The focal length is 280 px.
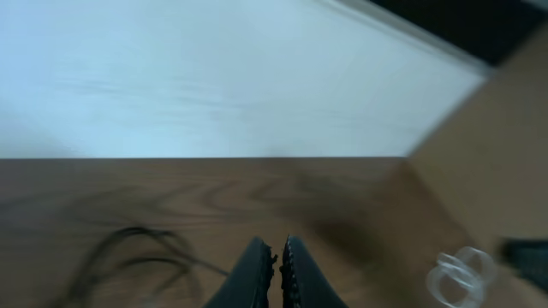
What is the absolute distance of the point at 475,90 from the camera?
841 mm

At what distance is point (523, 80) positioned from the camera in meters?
0.747

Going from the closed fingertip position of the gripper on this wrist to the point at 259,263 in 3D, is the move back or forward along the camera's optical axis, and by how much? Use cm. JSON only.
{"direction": "back", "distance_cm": 2.2}

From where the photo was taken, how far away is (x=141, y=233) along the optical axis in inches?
16.28

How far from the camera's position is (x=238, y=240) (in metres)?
0.481

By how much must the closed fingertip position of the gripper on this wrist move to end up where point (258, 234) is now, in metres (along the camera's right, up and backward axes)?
(-0.032, -0.113, -0.411)

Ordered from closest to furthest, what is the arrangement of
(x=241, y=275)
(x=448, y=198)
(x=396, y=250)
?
1. (x=241, y=275)
2. (x=396, y=250)
3. (x=448, y=198)

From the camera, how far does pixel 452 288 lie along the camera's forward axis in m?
0.648

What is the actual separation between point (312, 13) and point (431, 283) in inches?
24.76

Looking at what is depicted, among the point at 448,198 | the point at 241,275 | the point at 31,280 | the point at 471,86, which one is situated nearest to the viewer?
the point at 241,275

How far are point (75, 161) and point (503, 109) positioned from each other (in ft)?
3.405

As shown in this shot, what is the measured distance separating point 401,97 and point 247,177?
1.459ft

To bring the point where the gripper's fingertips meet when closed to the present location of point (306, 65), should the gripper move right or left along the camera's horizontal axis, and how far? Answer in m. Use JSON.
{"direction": "right", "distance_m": 0.055}

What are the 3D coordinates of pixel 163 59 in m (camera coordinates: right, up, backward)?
(-0.157, 0.132, -0.385)

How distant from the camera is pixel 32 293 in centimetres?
31.3

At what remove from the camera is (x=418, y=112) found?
81.3 centimetres

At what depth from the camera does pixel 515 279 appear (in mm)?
769

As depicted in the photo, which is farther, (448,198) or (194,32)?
(448,198)

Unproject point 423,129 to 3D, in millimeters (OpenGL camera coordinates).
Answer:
(490, 82, -920)

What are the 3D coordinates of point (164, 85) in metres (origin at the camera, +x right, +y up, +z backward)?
(-0.167, 0.104, -0.417)

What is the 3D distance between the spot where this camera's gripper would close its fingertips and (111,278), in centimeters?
36.0

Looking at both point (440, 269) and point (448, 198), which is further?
point (448, 198)

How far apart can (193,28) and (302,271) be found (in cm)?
37.8

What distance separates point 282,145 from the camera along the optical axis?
663 mm

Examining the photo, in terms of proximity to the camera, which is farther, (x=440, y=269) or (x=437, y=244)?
(x=437, y=244)

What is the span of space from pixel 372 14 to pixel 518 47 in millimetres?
570

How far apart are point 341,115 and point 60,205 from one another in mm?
563
